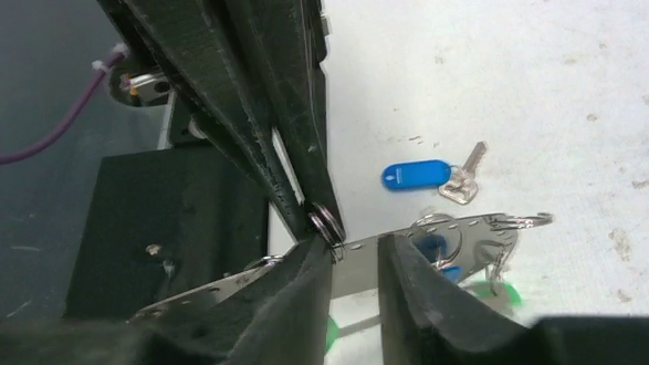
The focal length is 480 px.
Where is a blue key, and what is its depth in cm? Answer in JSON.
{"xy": [412, 175], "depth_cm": 33.7}
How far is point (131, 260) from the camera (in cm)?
32.8
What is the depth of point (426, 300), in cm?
9.1
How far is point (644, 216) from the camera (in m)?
0.307
